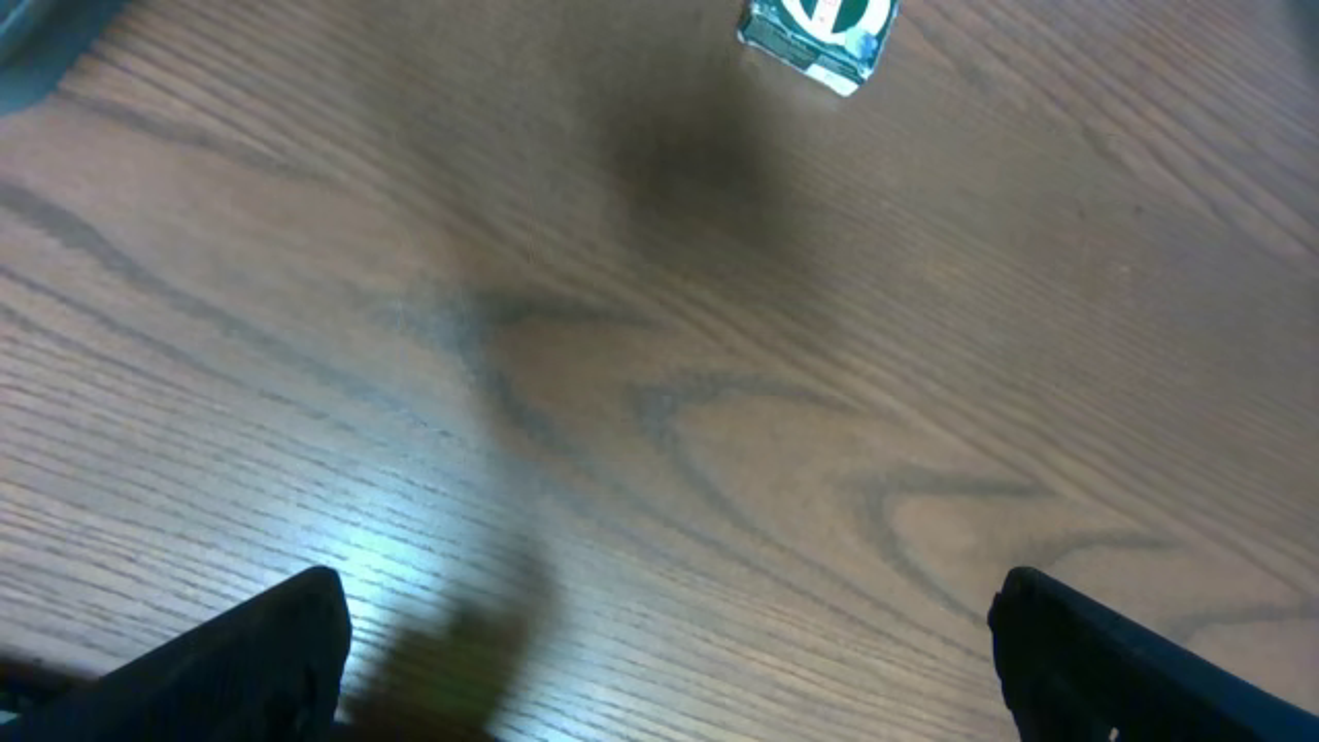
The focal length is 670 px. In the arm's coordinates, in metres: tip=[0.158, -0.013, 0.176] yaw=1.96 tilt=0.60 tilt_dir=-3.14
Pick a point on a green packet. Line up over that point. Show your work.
Green packet: at (821, 34)
Going straight down, the gripper lands at: (548, 494)
Offset right in the image ≈ 0.110 m
Offset up in the image ≈ 0.200 m
Image right, in the arm's axes = (cos(yaw), sin(yaw)) = (cos(1.96), sin(1.96)) = (-0.379, 0.925)
Image up, in the arm's axes = (-sin(yaw), cos(yaw)) = (-0.925, -0.379)
Move = offset right × image right + offset up × image up = 0.110 × (-0.379, 0.925) + 0.200 × (-0.925, -0.379) = (-0.227, 0.026) m
New position = tip + move = (0.158, -0.013) + (-0.227, 0.026) = (-0.069, 0.013) m
Distance to move = √((-0.227)² + 0.026²) = 0.228 m
Lined up before moving (within 0.02 m)? 0.228 ≥ 0.02, so no
